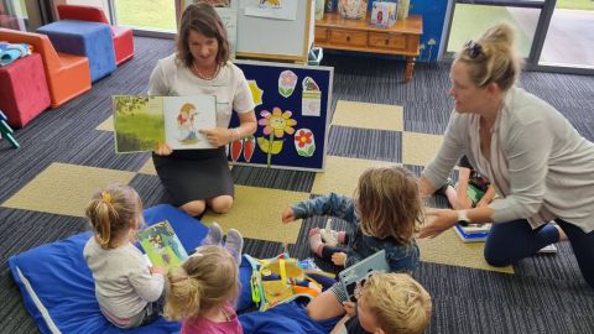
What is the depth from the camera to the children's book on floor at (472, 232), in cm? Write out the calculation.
Edges: (454, 227), (491, 227)
Real span across the line of sight ≈ 18.5 cm
Span in the image = 491 - 454 = 37 px
Focal length ≈ 520 px
Distance from the camera = focal length * real span / span in the image = 520 * 18.5 / 37 = 260.0 cm
